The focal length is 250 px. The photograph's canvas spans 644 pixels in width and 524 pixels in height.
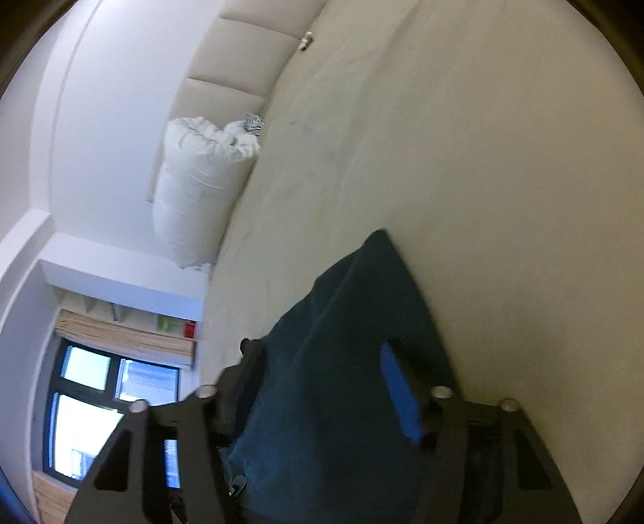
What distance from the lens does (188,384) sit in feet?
7.106

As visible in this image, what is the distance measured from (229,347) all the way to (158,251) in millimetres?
2065

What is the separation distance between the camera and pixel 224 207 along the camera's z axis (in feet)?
3.373

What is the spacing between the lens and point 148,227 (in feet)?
5.921

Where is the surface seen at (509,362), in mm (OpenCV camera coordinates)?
(65, 29, 65)

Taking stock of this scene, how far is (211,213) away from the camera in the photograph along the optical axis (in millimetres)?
1014

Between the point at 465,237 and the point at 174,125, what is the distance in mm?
1426

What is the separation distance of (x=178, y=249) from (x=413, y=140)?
124.6cm

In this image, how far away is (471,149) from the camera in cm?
9.2

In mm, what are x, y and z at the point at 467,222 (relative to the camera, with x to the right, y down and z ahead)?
(62, -25, 92)

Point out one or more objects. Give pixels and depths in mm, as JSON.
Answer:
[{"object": "pillow", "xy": [197, 193], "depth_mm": 941}]

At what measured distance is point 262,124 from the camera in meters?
1.120

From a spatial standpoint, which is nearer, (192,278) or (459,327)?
(459,327)

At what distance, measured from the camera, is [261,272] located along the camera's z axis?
38.1 centimetres

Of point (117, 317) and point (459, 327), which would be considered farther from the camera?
point (117, 317)

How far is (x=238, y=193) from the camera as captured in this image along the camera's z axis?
1007 millimetres

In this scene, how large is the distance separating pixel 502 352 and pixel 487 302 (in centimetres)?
2.0

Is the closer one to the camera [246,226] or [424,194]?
[424,194]
